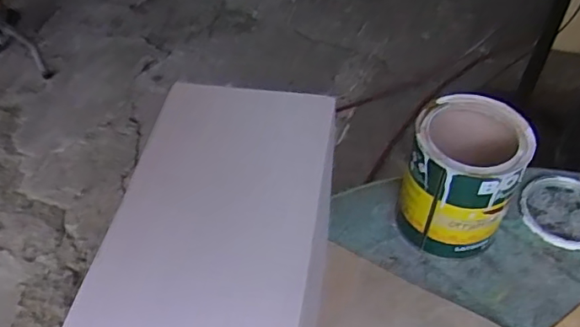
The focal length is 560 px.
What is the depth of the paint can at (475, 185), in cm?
55.8
